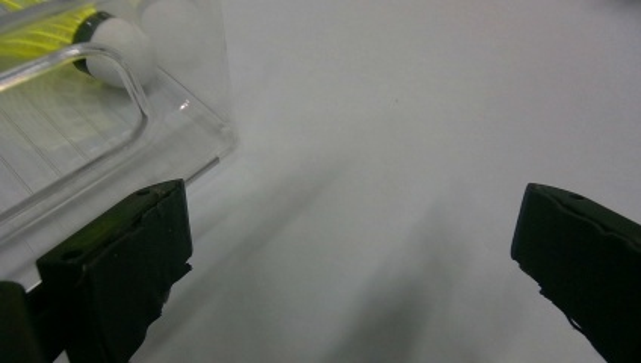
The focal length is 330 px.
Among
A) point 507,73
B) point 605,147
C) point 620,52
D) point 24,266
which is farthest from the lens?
point 620,52

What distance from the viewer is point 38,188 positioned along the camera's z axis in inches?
4.83

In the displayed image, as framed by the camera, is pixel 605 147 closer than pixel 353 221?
No

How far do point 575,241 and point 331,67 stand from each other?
5.50 inches

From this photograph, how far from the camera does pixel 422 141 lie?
0.526 ft

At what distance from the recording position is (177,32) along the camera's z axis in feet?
0.577

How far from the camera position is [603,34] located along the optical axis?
0.233m

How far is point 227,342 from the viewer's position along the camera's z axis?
0.106 m

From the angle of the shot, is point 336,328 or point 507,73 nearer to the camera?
point 336,328

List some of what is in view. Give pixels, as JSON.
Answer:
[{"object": "clear plastic tray", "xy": [188, 136]}]

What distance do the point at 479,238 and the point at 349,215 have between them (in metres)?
0.056

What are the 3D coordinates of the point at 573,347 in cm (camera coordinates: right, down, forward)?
(9.4, 6.1, 12.1)

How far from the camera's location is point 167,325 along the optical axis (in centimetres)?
10.6

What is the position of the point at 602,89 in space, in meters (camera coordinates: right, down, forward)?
(0.174, -0.057, 0.201)

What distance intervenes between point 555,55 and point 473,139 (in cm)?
10.9

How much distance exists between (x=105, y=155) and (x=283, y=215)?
0.077 m

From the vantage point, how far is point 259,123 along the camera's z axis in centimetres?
15.2

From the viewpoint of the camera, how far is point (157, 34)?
17.3 cm
